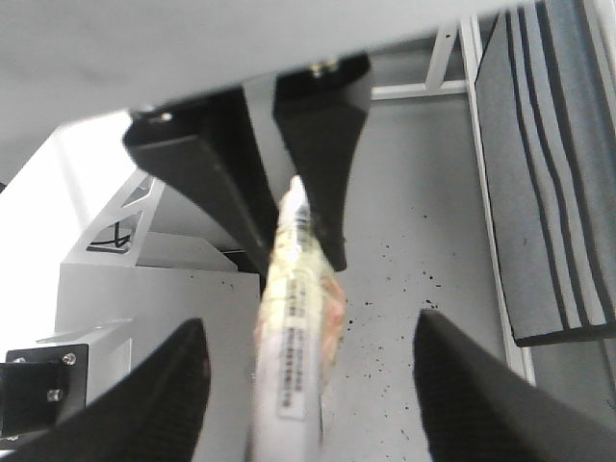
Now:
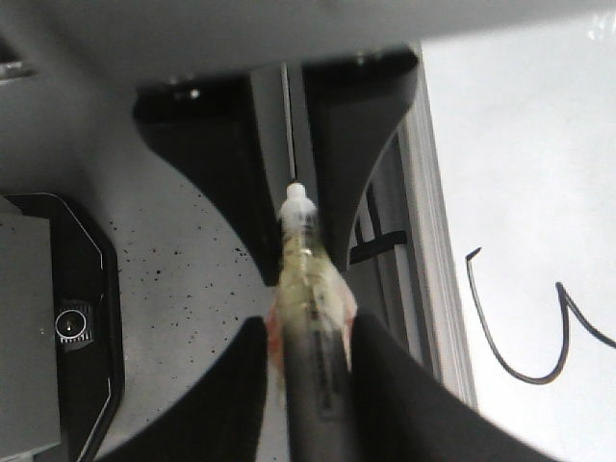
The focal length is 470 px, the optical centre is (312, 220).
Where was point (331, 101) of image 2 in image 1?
moved
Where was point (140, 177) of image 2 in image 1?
hidden
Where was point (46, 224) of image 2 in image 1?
[257, 279]
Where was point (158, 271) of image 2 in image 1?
[350, 322]
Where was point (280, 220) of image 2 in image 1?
moved
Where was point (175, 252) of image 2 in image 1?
[365, 303]
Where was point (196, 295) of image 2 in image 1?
[387, 347]
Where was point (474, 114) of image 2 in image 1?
out of view
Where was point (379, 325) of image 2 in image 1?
on the gripper
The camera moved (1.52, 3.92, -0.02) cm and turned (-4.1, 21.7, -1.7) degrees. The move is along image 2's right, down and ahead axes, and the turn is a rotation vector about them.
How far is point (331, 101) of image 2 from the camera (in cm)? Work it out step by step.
Match in image 1: it moved, so can't triangulate
Depth by eye ≈ 9.5 cm
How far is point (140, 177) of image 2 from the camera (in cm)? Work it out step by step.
Match in image 1: hidden, so can't triangulate
Depth by eye ≈ 109.6 cm
